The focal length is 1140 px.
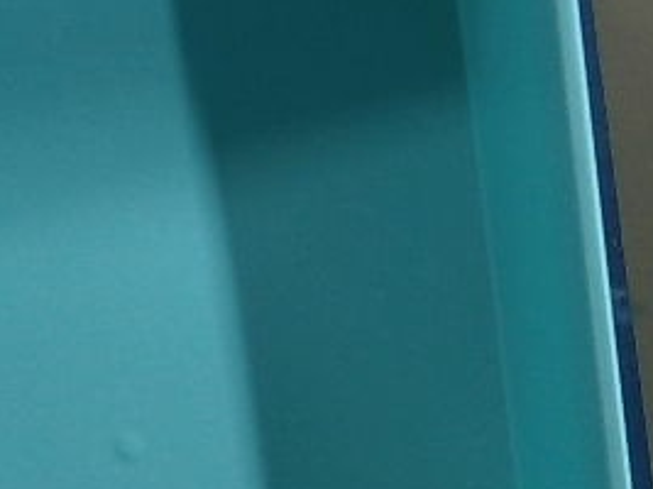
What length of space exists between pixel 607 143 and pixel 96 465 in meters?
0.173

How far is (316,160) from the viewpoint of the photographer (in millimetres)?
321

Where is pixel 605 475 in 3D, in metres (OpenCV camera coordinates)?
(0.055, 0.046, 0.228)

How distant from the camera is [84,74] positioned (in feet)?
1.048

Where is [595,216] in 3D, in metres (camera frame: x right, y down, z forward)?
(0.051, -0.005, 0.219)

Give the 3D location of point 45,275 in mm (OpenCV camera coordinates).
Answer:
(-81, 9, 325)

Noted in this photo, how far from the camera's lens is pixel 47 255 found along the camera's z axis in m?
0.324

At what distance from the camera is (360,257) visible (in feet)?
1.059

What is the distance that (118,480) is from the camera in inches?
13.00

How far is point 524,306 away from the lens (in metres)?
0.295

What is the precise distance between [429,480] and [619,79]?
0.409 ft

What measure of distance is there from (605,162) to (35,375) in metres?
0.173

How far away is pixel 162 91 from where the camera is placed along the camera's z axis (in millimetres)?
320

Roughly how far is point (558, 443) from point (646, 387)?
63 mm

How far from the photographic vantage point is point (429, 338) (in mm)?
325

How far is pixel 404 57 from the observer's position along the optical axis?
0.317 metres

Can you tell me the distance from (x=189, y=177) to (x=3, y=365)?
0.256 ft

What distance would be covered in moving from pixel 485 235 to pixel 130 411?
11.4cm
